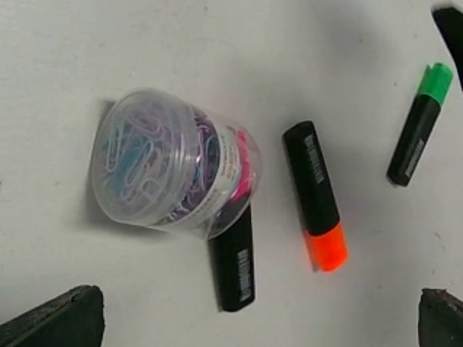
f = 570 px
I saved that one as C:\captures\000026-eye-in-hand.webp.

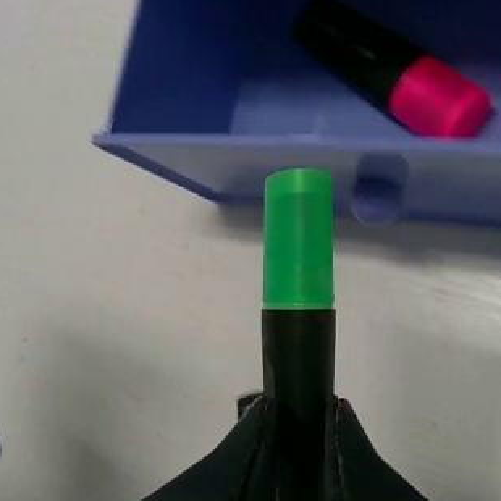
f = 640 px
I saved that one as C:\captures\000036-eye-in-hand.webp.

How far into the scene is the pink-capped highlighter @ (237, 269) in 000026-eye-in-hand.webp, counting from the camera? ~33.0 cm
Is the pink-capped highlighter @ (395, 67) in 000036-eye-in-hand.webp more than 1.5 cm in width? yes
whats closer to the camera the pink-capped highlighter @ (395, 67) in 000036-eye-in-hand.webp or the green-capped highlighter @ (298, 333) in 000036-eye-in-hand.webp the green-capped highlighter
